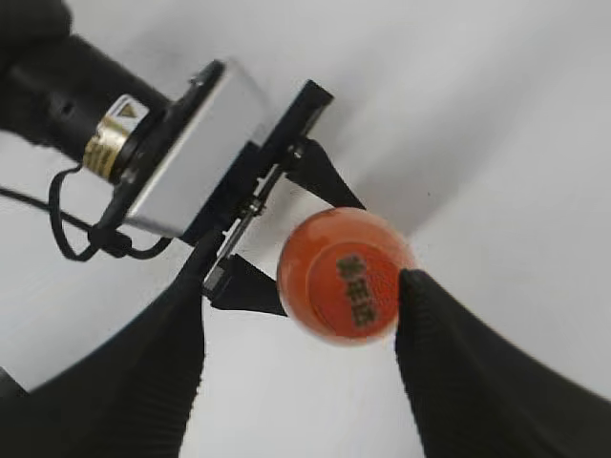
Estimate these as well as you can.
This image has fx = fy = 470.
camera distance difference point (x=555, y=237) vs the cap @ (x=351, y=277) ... 22.7 centimetres
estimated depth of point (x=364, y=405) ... 37.5 centimetres
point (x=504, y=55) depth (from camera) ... 38.4 centimetres
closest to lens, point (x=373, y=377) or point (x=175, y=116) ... Point (x=175, y=116)
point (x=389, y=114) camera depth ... 38.7 centimetres
